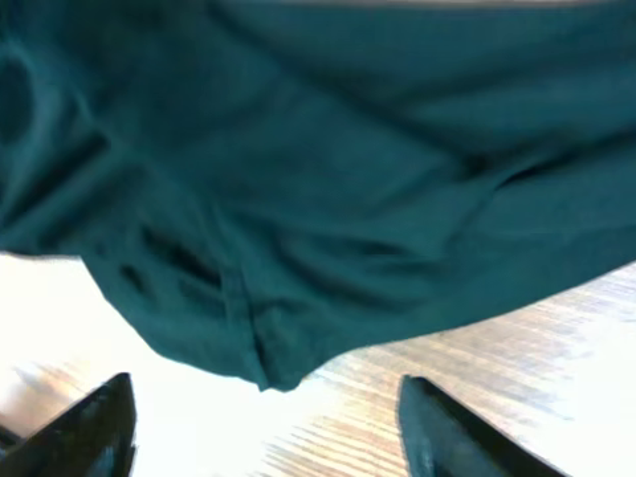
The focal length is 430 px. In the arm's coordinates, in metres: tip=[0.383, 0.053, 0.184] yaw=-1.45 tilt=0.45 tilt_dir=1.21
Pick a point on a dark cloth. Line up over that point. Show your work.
Dark cloth: pixel (326, 178)
Where the gripper would land: (398, 231)
Error right in the image ≈ -0.048 m
Error up in the image ≈ 0.030 m
Image right, in the arm's axes = (cos(yaw), sin(yaw)) = (cos(-1.45), sin(-1.45)) = (0.121, -0.993)
Image up, in the arm's axes = (-sin(yaw), cos(yaw)) = (0.993, 0.121)
Move = error right * image right + error up * image up = -0.048 * (0.121, -0.993) + 0.030 * (0.993, 0.121) = (0.024, 0.051) m
New position = tip + move = (0.383, 0.053) + (0.024, 0.051) = (0.407, 0.104) m
Length of the move = sqrt(0.024^2 + 0.051^2) = 0.056 m
Already lined up (within 0.02 m)? 0.056 >= 0.02, so no
